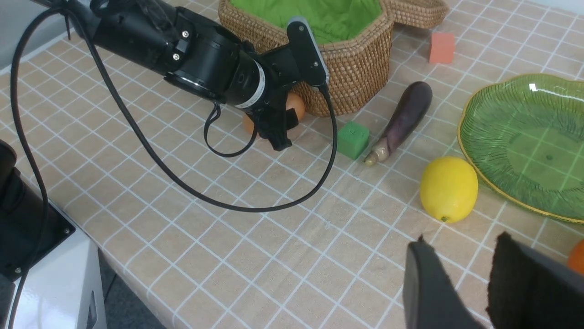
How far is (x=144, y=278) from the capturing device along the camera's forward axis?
1.686ft

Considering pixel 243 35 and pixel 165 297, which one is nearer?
pixel 165 297

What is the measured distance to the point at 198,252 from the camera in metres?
0.528

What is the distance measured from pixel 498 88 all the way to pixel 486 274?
0.918 ft

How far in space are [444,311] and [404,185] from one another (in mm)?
493

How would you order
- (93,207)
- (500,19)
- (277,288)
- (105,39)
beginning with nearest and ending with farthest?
(105,39)
(277,288)
(93,207)
(500,19)

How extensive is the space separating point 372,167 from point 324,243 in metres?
0.136

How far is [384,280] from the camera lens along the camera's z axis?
48.2 cm

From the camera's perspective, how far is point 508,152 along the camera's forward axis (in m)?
0.575

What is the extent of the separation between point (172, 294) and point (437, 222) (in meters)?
0.337

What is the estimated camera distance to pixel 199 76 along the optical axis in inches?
14.45

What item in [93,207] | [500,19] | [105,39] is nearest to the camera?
[105,39]

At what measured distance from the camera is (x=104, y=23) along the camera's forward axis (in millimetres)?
326

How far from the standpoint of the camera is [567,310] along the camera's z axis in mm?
88

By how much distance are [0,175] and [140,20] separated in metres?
0.269

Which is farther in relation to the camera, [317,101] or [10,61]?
[10,61]

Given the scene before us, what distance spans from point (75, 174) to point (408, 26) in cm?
62.7

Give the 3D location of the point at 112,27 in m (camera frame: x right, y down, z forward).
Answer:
(-0.149, -0.114, 0.329)

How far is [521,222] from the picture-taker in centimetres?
51.0

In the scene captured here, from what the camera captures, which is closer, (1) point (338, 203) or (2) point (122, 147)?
(1) point (338, 203)

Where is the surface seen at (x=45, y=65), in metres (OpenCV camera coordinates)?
(-0.497, -0.208, 0.810)

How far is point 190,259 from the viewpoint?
524 mm

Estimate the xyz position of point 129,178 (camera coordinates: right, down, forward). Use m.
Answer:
(-0.253, 0.010, 0.615)
